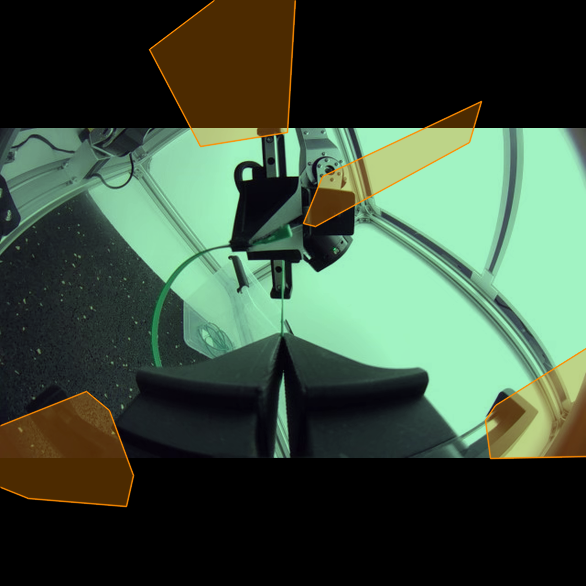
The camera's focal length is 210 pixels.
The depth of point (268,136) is 143 mm.
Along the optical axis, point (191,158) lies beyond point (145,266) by 211 mm.
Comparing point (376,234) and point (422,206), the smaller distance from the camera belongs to point (422,206).
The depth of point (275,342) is 92 mm.
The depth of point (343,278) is 792 mm.
